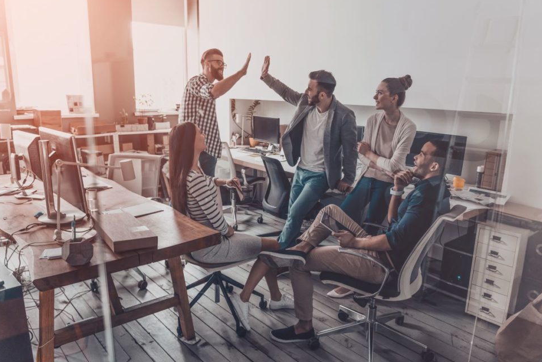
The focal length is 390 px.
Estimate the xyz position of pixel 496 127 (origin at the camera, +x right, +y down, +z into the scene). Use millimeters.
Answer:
(931, -220, 1627)

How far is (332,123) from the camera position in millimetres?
2100

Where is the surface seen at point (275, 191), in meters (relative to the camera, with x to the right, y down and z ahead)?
(0.03, 0.07, 2.57)

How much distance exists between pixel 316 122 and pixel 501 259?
3.67 ft

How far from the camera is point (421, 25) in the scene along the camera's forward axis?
69.7 inches

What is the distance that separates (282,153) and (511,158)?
49.8 inches

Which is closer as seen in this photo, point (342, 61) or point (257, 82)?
point (342, 61)

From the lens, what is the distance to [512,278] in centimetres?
181

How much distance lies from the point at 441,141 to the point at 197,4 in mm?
1719

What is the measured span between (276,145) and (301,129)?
36 cm

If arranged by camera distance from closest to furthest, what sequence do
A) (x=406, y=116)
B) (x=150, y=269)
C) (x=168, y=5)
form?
(x=406, y=116) → (x=168, y=5) → (x=150, y=269)

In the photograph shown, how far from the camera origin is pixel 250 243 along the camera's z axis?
207cm

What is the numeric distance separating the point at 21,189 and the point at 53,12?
1272mm

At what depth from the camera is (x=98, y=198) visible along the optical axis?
224 cm

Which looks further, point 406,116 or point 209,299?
point 209,299

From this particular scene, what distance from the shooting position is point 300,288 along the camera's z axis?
206 centimetres

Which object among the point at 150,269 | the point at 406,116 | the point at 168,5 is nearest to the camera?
the point at 406,116

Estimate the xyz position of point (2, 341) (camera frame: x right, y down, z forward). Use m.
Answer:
(-0.99, 0.60, 1.46)

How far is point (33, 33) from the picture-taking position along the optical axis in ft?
5.49

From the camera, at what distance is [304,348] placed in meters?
2.02

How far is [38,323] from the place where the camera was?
2189mm

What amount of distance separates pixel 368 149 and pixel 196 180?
87 centimetres
